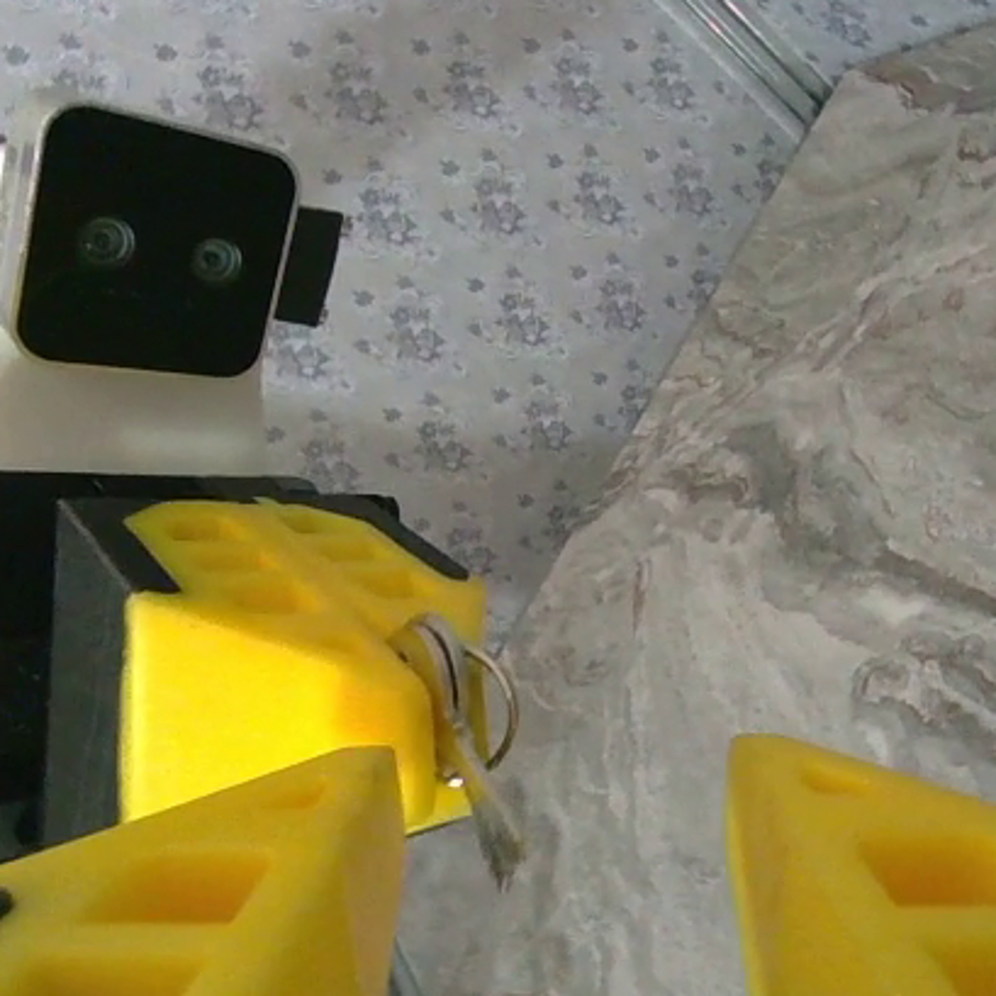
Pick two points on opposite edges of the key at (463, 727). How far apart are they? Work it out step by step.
True span ≈ 3.0 cm
Edges: (425, 614), (513, 870)
Span in the image = √((513 − 425)² + (870 − 614)²) = 271 px
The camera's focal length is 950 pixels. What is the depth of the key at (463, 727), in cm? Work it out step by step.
Distance from the camera = focal length × true span ÷ span in the image = 950 × 3.0 ÷ 271 = 10.5 cm
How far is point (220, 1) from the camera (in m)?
0.628
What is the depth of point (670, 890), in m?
0.444
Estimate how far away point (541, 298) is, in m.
0.747
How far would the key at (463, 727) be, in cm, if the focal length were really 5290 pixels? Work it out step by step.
Distance from the camera = focal length × true span ÷ span in the image = 5290 × 3.0 ÷ 271 = 58.6 cm
